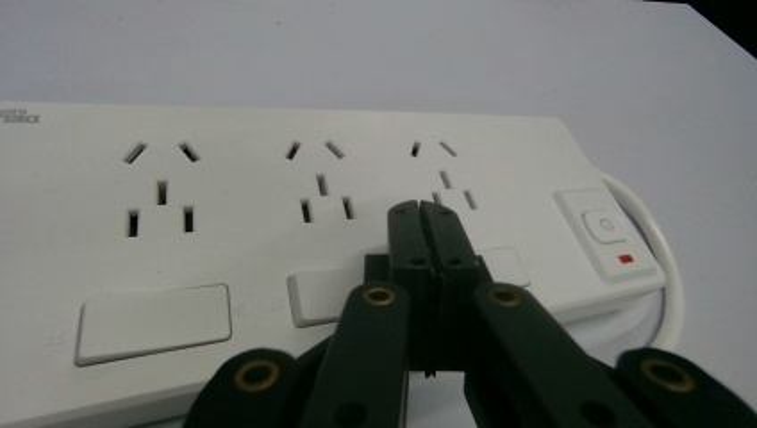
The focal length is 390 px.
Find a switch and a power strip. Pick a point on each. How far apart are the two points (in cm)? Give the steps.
Switch: pixel (138, 323), depth ≈ 8.4 cm
Power strip: pixel (193, 218), depth ≈ 10.2 cm
Offset in the image plane ≈ 2.3 cm
Depth offset = 10.2 − 8.4 = 1.8 cm
Straight-line distance = √(offset in the image plane² + depth offset²) = √(2.3² + 1.8²) = 2.9 cm
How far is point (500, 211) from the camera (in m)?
0.135
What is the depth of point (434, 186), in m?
0.132
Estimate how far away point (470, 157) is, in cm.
14.6
